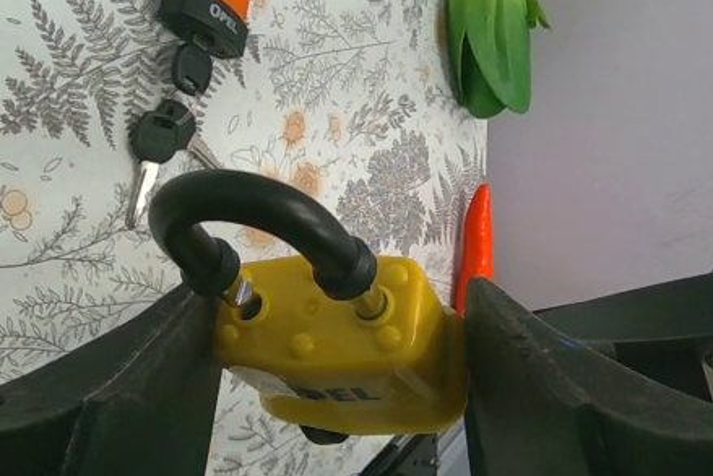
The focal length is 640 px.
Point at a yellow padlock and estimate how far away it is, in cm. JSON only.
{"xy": [337, 371], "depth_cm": 11.5}
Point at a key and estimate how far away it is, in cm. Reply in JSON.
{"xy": [159, 130], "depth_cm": 29.1}
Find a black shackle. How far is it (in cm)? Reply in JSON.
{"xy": [260, 203], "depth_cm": 9.1}
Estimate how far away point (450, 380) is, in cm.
12.8
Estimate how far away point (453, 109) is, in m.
0.599
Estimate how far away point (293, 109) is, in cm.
38.9
